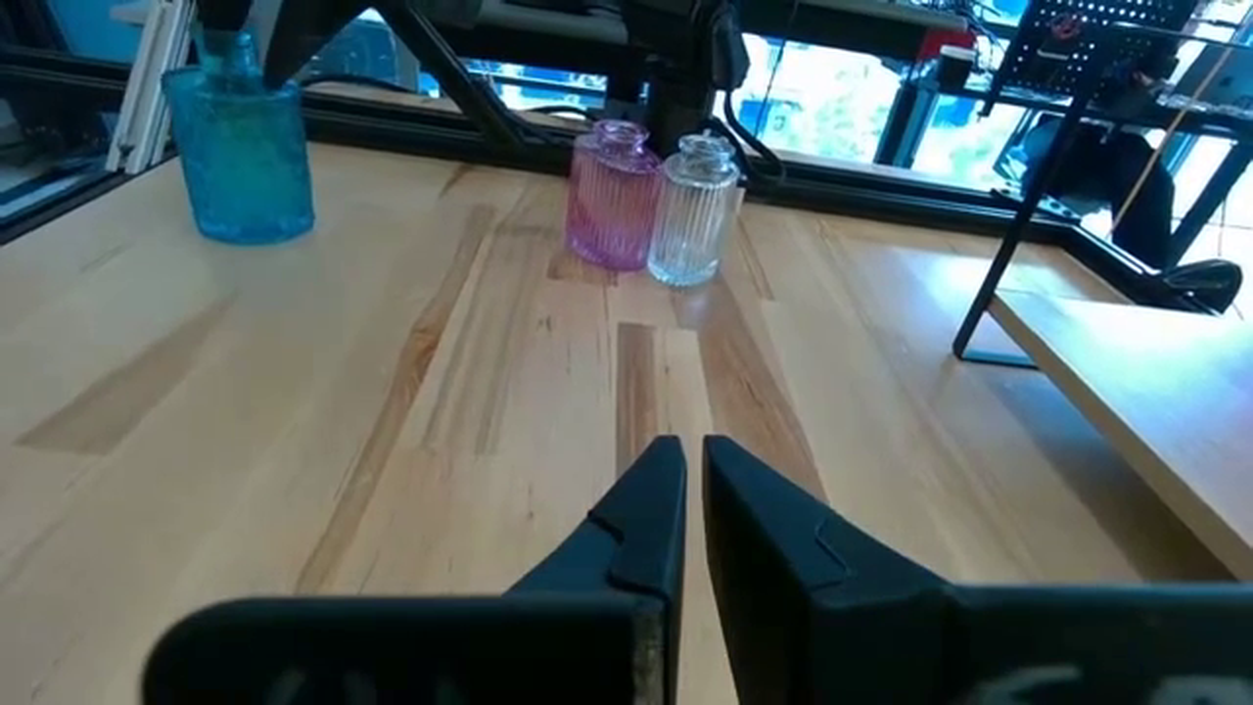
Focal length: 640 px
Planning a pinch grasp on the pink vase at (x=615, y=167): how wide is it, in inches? The pink vase at (x=615, y=167): about 2.2 inches.
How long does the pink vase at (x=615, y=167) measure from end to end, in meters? Probably 0.088 meters.
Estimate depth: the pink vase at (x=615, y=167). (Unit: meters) It's 0.377 meters away.
